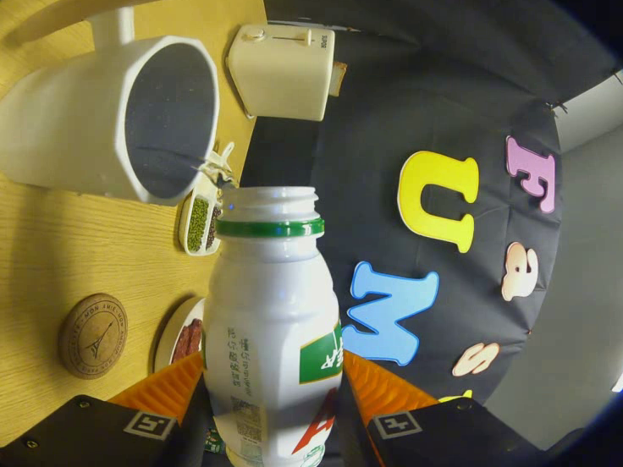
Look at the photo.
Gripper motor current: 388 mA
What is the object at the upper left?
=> A white mug
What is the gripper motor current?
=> 388 mA
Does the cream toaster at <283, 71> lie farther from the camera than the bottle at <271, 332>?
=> Yep.
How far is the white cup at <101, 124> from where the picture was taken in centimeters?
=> 5.2
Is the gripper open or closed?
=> The gripper is partly open, with its fingers closed around an object.
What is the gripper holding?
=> It is holding a white bottle with a green ring at its neck.
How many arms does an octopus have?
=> An octopus has eight arms.
